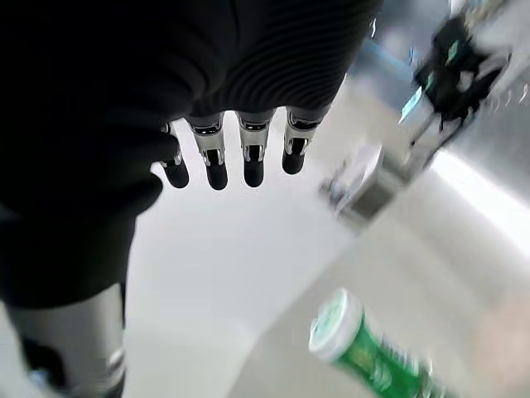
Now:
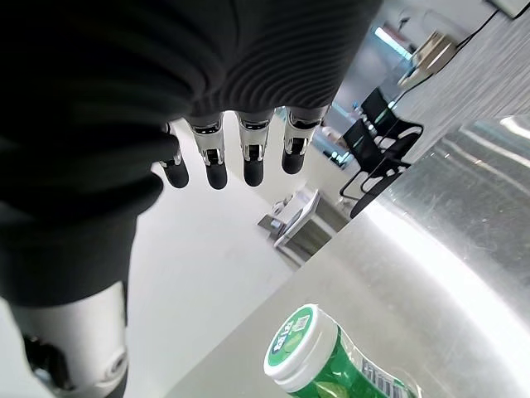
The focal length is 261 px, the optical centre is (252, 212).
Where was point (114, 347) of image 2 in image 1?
on the gripper
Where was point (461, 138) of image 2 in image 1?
out of view
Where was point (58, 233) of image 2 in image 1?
on the gripper
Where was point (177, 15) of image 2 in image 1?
on the gripper
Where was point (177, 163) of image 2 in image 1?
on the gripper
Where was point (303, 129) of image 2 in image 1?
on the gripper
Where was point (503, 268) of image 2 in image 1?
out of view
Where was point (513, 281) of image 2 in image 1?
out of view
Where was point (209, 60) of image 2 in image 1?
on the gripper
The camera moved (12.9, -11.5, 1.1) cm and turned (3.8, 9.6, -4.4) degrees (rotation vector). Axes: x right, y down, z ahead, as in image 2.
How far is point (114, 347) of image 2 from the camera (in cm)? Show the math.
In image 1: it moves with the camera, so can't triangulate
Depth ~ 6.0 cm
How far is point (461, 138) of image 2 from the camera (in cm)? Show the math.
In image 1: out of view, so can't triangulate
Depth ~ 44.2 cm
